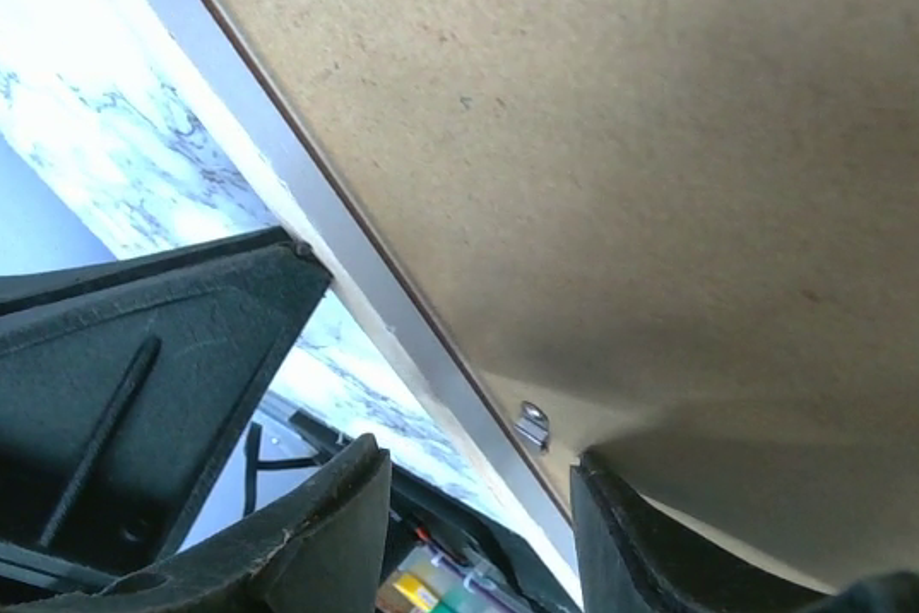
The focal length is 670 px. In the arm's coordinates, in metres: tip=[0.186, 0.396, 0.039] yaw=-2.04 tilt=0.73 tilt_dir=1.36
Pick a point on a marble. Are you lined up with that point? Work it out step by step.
Marble: pixel (52, 69)
Spot straight below the gripper: (524, 417)
Offset right in the picture ≈ -0.220 m
Offset up in the picture ≈ -0.007 m, ignoring height (the point only appears above the landing spot because of the viewpoint)
Picture right, in the arm's axes = (cos(yaw), sin(yaw)) = (cos(-2.04), sin(-2.04)) = (-0.452, -0.892)
Picture up, in the arm's axes = (-sin(yaw), cos(yaw)) = (0.892, -0.452)
Move = offset right · picture right + offset up · picture up = -0.220 · (-0.452, -0.892) + (-0.007) · (0.892, -0.452) = (0.093, 0.199) m
Target = tip + move = (0.186, 0.396) + (0.093, 0.199) = (0.279, 0.595) m
Length of the move = √(0.093² + 0.199²) = 0.220 m
Lined up (within 0.02 m)? 0.220 ≥ 0.02, so no
